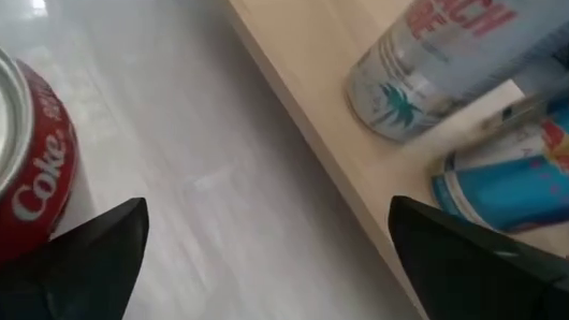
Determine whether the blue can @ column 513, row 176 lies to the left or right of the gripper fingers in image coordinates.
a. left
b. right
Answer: b
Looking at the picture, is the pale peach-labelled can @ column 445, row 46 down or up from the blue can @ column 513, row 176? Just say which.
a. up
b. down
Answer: a
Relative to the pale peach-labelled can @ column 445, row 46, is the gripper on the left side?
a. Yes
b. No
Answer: a
